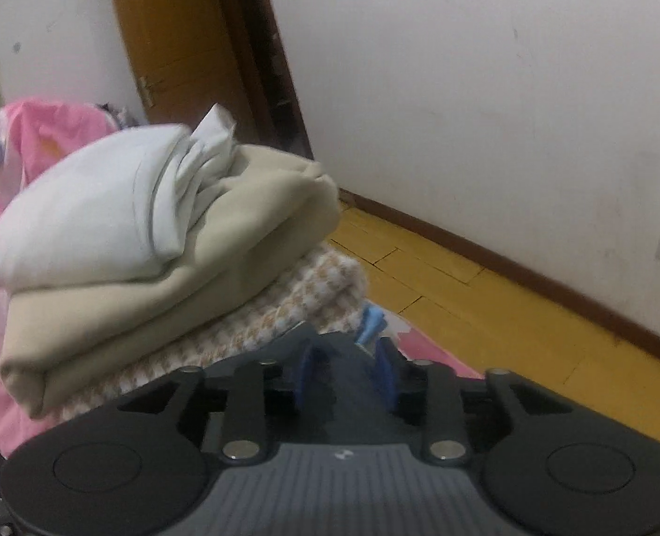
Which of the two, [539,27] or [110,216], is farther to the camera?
[539,27]

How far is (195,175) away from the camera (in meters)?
0.198

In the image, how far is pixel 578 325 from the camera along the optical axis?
0.950 m

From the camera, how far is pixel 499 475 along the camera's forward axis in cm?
4.7

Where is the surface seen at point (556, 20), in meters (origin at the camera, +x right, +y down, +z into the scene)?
(0.472, -0.532, 0.496)

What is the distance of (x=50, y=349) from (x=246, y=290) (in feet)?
0.395

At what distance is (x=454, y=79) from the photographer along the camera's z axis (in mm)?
832

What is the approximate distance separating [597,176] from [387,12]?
741 millimetres

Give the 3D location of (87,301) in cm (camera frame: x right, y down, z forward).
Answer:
(-13.1, 1.8, 15.9)

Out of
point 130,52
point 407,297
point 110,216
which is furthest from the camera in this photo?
point 130,52

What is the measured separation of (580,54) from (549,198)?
0.413 meters

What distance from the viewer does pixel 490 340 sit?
1028 mm

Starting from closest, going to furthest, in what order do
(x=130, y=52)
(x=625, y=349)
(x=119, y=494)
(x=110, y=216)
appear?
(x=119, y=494), (x=110, y=216), (x=625, y=349), (x=130, y=52)

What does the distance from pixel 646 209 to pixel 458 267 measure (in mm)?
780

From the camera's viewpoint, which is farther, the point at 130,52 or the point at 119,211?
the point at 130,52

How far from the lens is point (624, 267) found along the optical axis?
701mm

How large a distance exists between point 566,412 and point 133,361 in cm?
19.8

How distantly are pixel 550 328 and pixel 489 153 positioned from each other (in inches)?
23.39

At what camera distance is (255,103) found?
2.212 m

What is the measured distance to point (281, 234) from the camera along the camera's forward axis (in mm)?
204

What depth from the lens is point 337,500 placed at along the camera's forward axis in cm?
4.6

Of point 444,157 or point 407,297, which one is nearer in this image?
point 444,157

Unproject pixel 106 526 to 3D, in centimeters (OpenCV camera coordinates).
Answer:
(-3.4, 3.8, 3.4)
